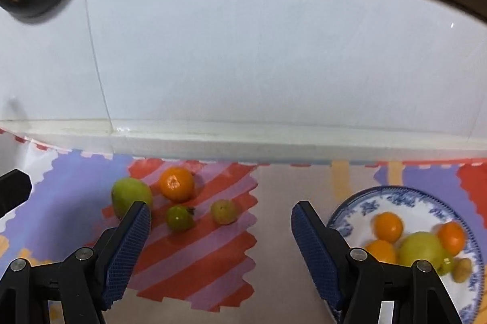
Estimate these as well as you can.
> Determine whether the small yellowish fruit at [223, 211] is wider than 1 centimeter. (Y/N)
Y.
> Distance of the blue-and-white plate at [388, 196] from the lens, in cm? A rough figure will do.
Approximately 25 centimeters.
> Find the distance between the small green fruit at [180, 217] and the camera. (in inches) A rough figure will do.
Approximately 9 inches.
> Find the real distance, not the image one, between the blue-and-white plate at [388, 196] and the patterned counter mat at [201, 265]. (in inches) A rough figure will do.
Approximately 9 inches.
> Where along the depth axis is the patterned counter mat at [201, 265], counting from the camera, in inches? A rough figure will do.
Approximately 8 inches.
